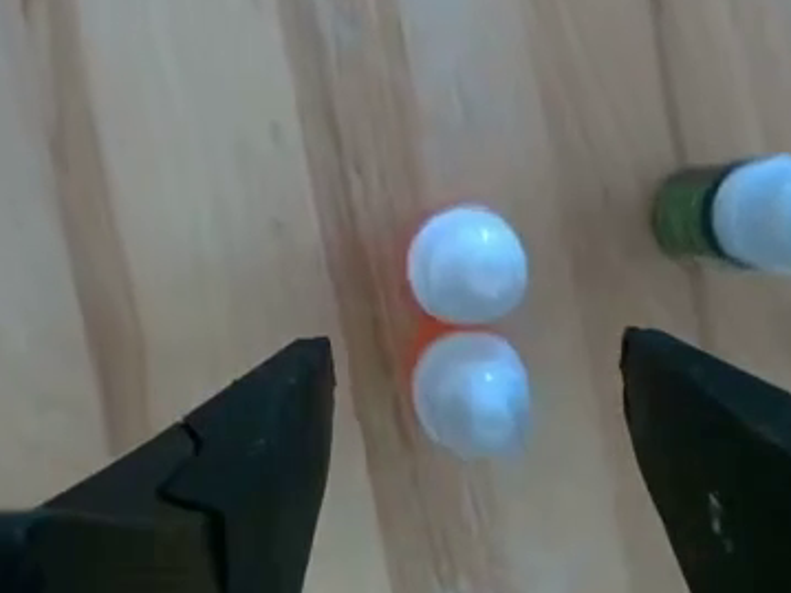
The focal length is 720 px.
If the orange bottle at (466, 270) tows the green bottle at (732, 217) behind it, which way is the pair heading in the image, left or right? left
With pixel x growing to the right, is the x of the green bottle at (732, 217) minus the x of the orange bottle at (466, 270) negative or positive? positive
